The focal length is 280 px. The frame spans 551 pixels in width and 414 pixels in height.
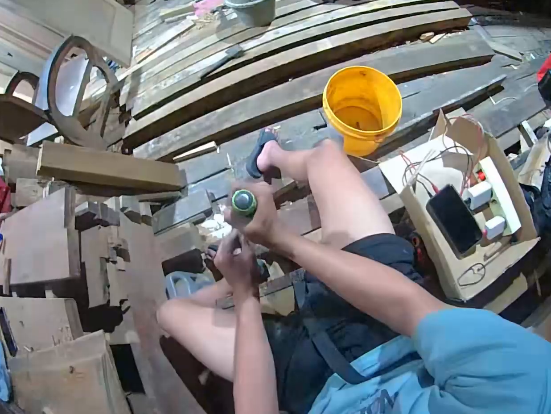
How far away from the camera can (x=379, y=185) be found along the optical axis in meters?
0.605

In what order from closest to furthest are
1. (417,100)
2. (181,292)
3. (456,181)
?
1. (456,181)
2. (181,292)
3. (417,100)

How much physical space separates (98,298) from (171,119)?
3.210 ft

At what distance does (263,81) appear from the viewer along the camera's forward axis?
1.224 metres

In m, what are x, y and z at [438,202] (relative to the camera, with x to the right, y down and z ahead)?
(0.363, -0.009, 0.535)

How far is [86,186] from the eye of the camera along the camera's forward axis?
0.931 metres

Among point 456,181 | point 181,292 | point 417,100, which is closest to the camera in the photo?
point 456,181

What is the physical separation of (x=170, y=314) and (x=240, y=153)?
80.7 centimetres

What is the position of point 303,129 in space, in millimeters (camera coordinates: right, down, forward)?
(134, -355, 1236)

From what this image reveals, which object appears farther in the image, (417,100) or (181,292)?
(417,100)

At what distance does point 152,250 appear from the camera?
892 mm

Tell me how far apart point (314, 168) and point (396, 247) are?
0.266m

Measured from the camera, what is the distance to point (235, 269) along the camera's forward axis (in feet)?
1.556

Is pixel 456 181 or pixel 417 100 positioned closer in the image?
pixel 456 181

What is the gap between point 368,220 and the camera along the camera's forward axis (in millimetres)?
480

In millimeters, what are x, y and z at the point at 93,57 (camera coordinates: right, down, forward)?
(-1001, -835, 1115)

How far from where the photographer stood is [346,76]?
0.852 meters

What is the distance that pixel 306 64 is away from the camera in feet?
3.947

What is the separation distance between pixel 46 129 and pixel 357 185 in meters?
1.329

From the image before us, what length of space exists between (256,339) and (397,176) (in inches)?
18.39

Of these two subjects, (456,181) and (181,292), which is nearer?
(456,181)

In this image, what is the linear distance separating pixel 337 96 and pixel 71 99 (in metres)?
1.259

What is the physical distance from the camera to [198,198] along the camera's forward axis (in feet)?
3.888
